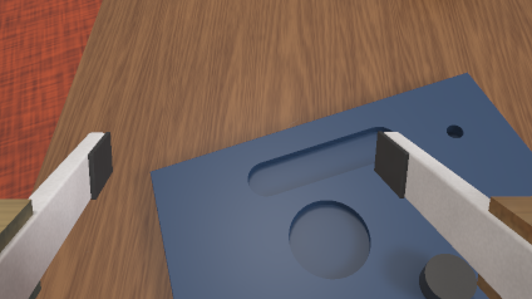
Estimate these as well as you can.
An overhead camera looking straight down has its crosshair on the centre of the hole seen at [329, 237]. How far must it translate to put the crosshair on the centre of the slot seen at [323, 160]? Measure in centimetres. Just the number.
4.7
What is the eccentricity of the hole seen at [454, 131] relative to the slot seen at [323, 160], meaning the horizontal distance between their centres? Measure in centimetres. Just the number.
8.0
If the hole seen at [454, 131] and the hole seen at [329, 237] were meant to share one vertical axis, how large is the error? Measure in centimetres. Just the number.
10.2
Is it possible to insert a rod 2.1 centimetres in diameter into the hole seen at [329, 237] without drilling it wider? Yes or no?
yes
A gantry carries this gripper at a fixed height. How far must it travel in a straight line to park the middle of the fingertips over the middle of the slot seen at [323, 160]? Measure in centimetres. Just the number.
6.5
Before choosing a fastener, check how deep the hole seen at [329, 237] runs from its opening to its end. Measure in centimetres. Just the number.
0.6
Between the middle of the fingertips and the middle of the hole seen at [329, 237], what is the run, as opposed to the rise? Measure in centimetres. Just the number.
3.4
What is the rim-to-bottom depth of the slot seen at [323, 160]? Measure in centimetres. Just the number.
0.6
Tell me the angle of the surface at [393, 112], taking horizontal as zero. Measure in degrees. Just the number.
0
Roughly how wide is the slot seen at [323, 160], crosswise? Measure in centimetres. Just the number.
2.3
